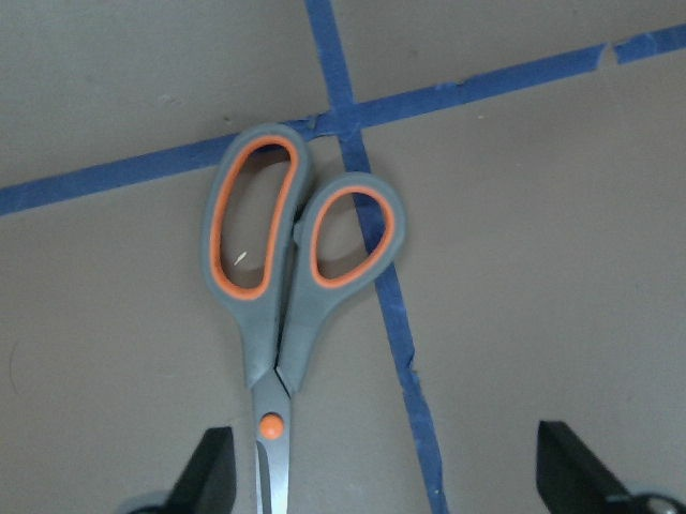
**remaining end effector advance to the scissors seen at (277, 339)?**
Approx. 4.2 cm

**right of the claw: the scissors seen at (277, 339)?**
No

